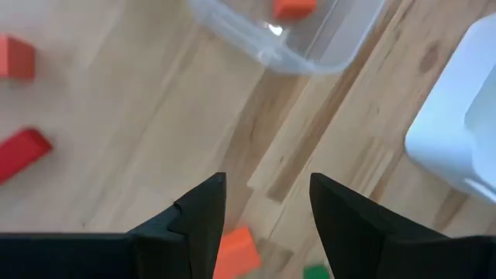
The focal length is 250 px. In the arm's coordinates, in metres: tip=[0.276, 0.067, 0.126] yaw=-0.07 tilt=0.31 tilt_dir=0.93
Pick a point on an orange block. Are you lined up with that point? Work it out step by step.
Orange block: at (235, 252)
Going straight down, the gripper lands at: (235, 148)
Gap right in the image ≈ -0.003 m
Gap up in the image ≈ -0.097 m
Image right, in the arm's axes = (cos(yaw), sin(yaw)) = (cos(-0.07), sin(-0.07)) = (0.998, -0.070)
Image up, in the arm's axes = (-sin(yaw), cos(yaw)) = (0.070, 0.998)
Move = gap right × image right + gap up × image up = -0.003 × (0.998, -0.070) + (-0.097) × (0.070, 0.998) = (-0.010, -0.097) m
New position = tip + move = (0.276, 0.067) + (-0.010, -0.097) = (0.266, -0.030) m
Length of the move = √((-0.010)² + (-0.097)²) = 0.098 m
Lined up (within 0.02 m)? 0.098 ≥ 0.02, so no
